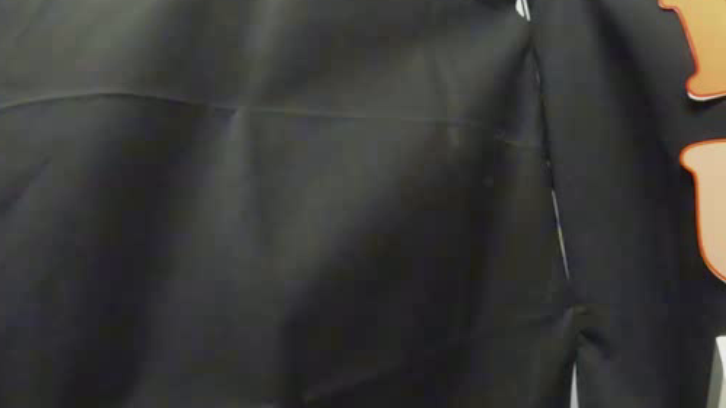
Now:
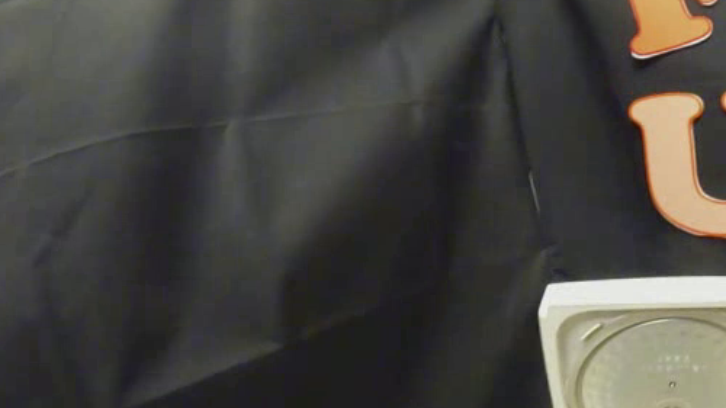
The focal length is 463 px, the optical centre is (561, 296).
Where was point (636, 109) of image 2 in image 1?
[689, 155]
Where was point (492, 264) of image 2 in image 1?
[516, 325]
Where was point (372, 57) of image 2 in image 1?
[407, 65]
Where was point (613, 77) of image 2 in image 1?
[661, 120]
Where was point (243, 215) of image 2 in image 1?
[242, 228]
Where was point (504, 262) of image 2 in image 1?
[529, 322]
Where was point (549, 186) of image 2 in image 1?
[576, 235]
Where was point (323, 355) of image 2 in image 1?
out of view
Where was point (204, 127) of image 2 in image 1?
[208, 106]
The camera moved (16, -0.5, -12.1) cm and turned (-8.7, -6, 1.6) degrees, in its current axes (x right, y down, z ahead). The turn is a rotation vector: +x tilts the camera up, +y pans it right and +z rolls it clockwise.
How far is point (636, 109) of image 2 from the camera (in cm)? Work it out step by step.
Match in image 1: (689, 155)
Lens distortion: too large to triangulate
Depth by eye ≈ 84.9 cm
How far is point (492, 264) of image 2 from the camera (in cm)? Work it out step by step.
Match in image 1: (516, 325)
Lens distortion: small
Corrected for the turn = (516, 325) rotated by (8.7, 6, -1.6) degrees = (565, 255)
Shift in x = 565 - 492 = 73 px
Pixels from centre = 565 - 561 = 4 px
Depth = (focal length × move right - pixels from centre × move ahead) / shift = (463 × 16 - 4 × (-12.1)) / 73 = (7408 - (-48.4)) / 73 = 7456.4 / 73 = 102.1 cm
